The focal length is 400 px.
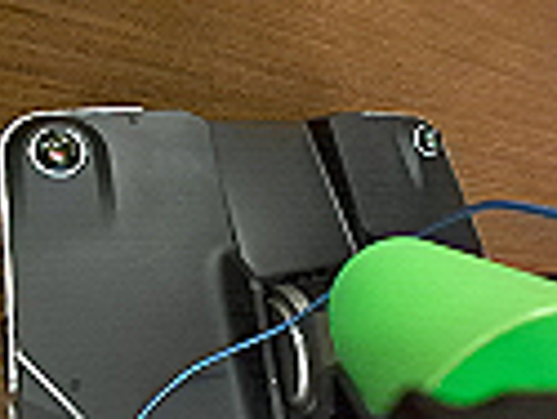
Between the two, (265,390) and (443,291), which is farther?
(265,390)

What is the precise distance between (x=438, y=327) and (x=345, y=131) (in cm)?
50.5

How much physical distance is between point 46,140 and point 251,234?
24.9cm

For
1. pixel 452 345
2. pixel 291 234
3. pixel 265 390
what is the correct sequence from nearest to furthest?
pixel 452 345 < pixel 265 390 < pixel 291 234

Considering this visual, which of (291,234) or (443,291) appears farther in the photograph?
(291,234)

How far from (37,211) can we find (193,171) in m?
0.163

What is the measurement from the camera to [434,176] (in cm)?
65.4

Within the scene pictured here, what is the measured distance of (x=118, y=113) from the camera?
46.3 centimetres

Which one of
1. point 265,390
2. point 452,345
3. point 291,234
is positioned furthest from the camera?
point 291,234

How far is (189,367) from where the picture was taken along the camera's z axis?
1.313 feet

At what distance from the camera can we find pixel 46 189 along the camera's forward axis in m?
0.406

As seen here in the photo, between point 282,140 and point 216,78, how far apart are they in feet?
0.584

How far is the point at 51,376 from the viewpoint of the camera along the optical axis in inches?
14.14

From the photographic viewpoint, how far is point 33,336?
0.364 m

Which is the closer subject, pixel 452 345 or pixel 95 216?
pixel 452 345

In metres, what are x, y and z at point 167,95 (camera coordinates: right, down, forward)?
(-0.156, -0.160, 0.568)

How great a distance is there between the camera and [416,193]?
2.046ft

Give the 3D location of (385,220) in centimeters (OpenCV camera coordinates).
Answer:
(15.3, 1.6, 57.9)

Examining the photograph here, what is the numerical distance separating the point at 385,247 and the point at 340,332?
5.5cm

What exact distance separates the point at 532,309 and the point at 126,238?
0.381 m

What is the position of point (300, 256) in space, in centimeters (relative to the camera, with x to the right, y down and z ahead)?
(3.0, 6.2, 53.6)

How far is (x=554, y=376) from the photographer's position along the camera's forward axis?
16.6cm

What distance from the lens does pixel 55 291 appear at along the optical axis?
1.257 feet
